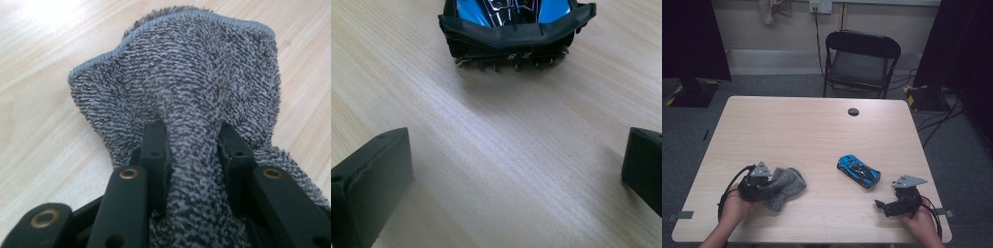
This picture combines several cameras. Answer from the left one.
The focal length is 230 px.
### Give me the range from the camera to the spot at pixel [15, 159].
Around 124 millimetres.

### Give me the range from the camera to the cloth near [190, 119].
Around 81 millimetres.

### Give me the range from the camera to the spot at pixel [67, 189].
Around 119 millimetres.

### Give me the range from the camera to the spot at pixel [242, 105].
Around 98 millimetres.

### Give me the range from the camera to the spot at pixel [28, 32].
Around 161 millimetres.

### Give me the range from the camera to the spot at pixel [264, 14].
Around 182 millimetres.

